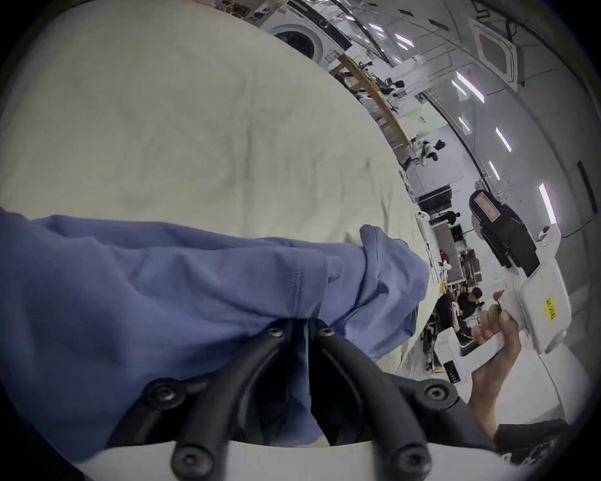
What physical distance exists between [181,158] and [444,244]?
372.9cm

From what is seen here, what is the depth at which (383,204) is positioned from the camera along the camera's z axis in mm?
351

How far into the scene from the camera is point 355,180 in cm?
27.9

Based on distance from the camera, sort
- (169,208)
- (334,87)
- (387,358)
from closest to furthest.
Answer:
(169,208)
(387,358)
(334,87)

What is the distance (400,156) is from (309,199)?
14.862 feet

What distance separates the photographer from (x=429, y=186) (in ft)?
12.40

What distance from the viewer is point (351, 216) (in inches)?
9.05

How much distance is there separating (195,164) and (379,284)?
0.17 m

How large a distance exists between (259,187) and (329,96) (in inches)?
18.26

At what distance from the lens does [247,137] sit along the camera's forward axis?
0.14 m

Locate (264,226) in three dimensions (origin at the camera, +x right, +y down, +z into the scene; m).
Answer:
(-0.025, -0.010, 0.126)

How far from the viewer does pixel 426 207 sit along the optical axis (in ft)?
18.23

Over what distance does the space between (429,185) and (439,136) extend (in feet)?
4.74

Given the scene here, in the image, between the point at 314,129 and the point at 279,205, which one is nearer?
the point at 279,205

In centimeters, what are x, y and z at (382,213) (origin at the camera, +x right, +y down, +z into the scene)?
(15.8, -5.3, 32.7)

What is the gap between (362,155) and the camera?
36.9cm

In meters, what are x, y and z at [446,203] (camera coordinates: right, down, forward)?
(5.397, -1.341, 5.233)

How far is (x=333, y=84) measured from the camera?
56.3cm

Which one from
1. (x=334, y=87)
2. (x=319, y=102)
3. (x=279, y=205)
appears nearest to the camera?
(x=279, y=205)

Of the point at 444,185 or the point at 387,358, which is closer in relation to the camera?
the point at 387,358

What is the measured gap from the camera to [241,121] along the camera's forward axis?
0.14 meters

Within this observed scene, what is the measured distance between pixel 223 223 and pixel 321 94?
1.454 feet
